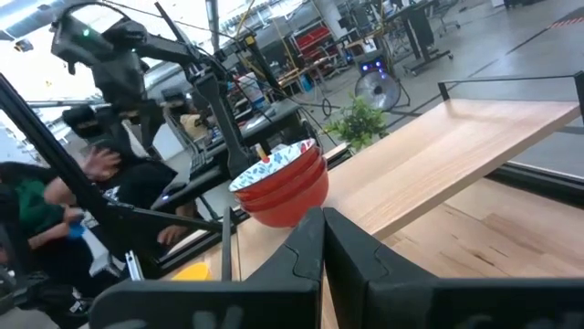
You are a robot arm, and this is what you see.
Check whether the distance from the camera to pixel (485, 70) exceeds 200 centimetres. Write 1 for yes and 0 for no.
1
